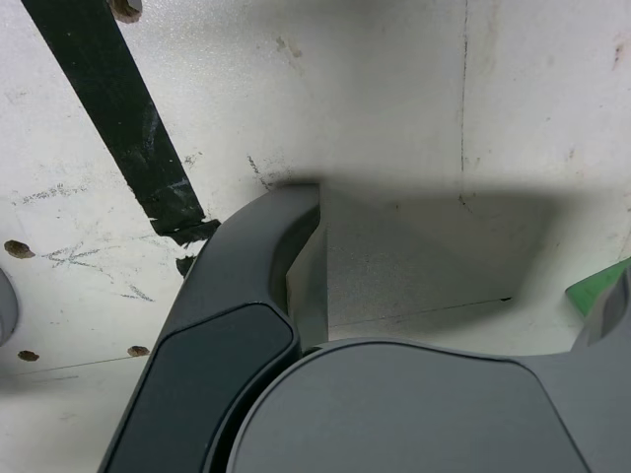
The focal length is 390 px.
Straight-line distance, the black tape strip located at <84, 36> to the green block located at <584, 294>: 7.9 in.
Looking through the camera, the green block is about 6.4 in away.
